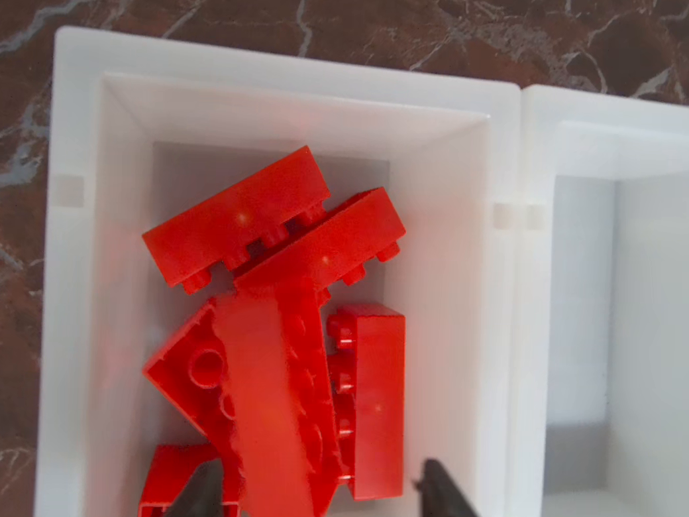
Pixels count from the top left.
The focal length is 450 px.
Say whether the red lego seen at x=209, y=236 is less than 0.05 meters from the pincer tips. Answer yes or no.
no
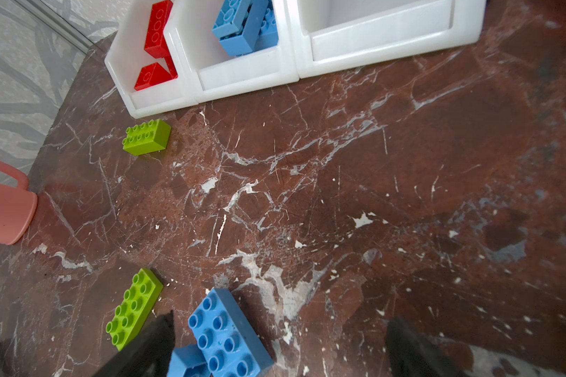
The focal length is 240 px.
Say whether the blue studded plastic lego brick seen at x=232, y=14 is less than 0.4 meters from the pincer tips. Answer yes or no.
yes
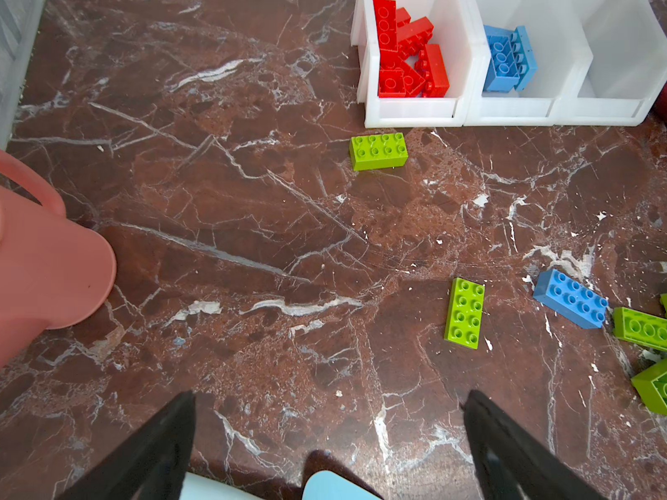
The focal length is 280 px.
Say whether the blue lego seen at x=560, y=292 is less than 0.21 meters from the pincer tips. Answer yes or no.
no
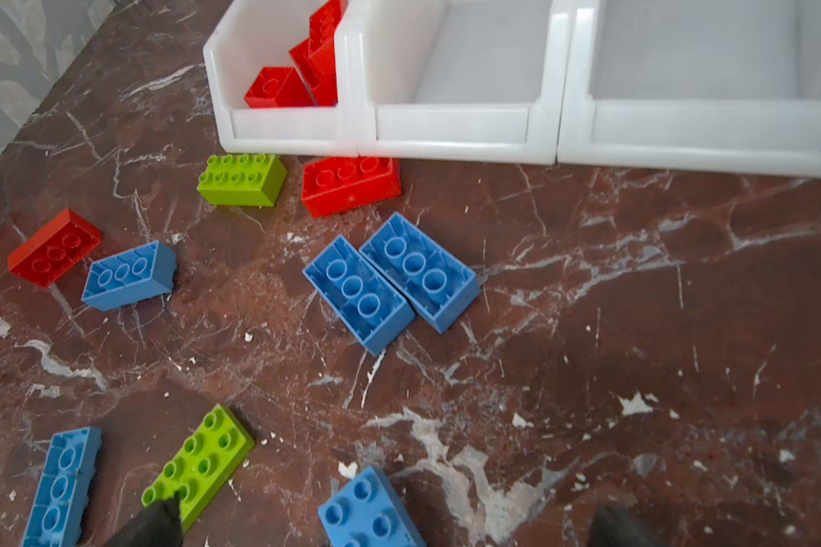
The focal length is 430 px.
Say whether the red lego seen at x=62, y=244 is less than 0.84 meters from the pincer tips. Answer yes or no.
yes
